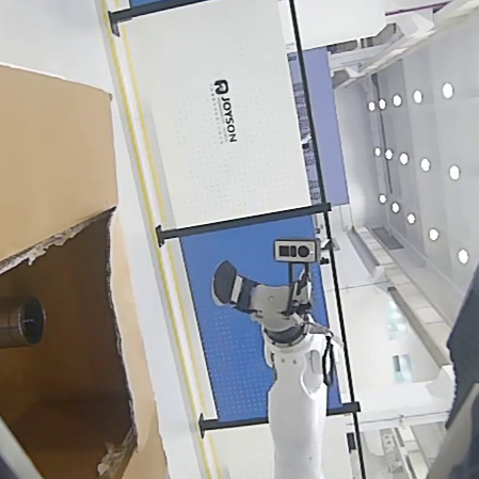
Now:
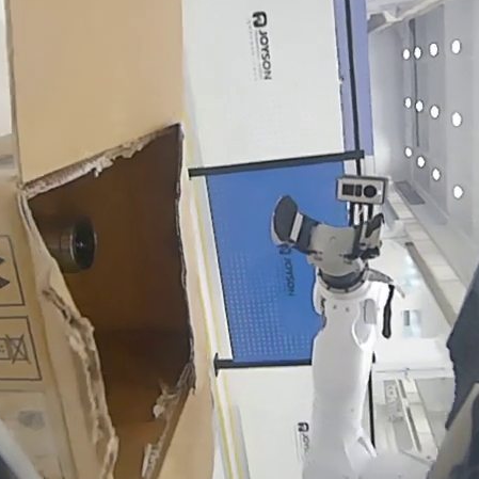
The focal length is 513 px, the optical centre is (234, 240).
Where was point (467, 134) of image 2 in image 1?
[437, 178]
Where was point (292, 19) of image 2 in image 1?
[252, 85]
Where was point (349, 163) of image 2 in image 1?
[317, 216]
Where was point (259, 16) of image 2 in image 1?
[221, 84]
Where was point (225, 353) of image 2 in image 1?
[209, 410]
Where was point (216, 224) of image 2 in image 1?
[191, 283]
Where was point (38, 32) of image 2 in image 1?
out of view
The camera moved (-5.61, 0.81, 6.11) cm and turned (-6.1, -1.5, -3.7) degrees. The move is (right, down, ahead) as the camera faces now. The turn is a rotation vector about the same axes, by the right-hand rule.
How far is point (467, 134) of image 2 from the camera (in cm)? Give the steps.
In image 1: (437, 178)
Lens distortion: small
Without the rotation = (437, 178) rotated by (6.1, 1.5, 3.7) degrees = (462, 135)
Disparity in x = 462 - 467 = -5 px, too small to triangulate
Depth by eye ~ 709.4 cm
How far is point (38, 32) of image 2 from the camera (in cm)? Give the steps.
In image 1: out of view, so can't triangulate
Depth by eye ~ 20.1 cm
